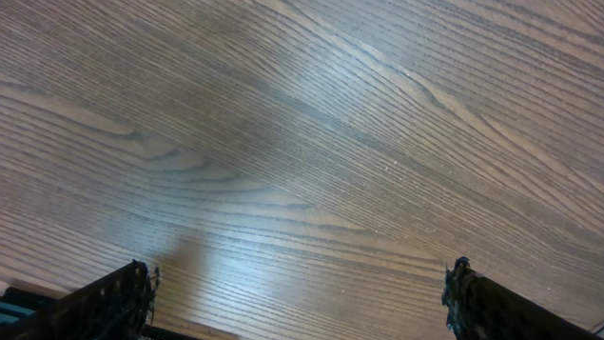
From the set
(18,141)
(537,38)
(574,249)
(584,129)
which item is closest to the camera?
(18,141)

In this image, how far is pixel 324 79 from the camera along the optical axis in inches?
11.40

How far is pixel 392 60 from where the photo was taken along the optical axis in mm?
291

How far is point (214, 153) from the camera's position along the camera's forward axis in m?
0.298

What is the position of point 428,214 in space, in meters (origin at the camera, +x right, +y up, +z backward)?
(0.142, -0.050, -0.344)

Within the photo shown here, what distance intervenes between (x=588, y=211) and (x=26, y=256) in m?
0.626

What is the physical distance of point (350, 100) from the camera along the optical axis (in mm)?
298

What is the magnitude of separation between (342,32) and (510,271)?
352 millimetres

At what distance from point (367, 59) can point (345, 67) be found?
0.022m

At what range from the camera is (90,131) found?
28.0 centimetres

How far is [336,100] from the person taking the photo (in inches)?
11.67

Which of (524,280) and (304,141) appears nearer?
(304,141)

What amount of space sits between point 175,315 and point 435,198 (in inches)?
12.57

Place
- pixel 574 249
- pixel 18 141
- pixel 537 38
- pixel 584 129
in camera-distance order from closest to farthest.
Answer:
pixel 18 141 → pixel 537 38 → pixel 584 129 → pixel 574 249

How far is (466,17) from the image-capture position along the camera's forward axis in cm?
28.7

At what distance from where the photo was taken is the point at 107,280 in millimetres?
78

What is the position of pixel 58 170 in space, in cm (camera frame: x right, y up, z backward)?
(-22.7, 0.0, -28.7)

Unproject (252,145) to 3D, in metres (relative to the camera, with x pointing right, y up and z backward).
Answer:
(-0.048, 0.024, -0.300)

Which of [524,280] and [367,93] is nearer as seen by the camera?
[367,93]

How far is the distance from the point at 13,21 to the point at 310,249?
1.086 ft

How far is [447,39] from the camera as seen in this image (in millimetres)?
291

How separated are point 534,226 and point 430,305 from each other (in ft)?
0.514

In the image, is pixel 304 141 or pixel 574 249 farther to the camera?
pixel 574 249
